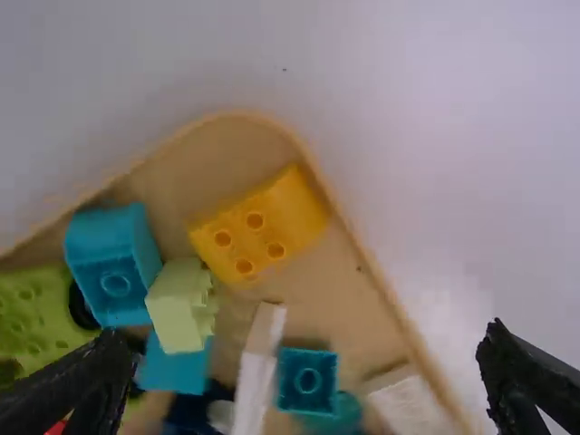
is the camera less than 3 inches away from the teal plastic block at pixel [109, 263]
no

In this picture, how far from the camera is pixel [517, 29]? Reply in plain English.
5.5 inches, roughly.

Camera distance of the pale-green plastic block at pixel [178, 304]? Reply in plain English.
I'd say 6.2 inches.

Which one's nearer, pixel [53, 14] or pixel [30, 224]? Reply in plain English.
That's pixel [53, 14].

